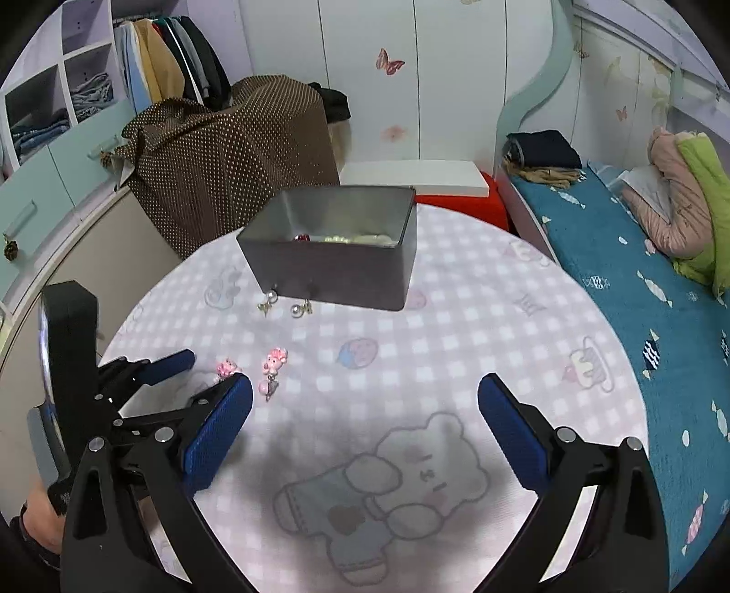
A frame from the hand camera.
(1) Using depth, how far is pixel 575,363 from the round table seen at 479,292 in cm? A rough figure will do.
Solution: 11 centimeters.
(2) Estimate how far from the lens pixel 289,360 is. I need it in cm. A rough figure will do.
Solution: 21 centimeters.
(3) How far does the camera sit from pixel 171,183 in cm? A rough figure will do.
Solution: 61 centimeters.
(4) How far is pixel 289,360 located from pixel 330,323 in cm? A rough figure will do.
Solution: 5 centimeters.
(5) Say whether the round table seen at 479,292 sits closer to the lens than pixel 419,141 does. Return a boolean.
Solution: True
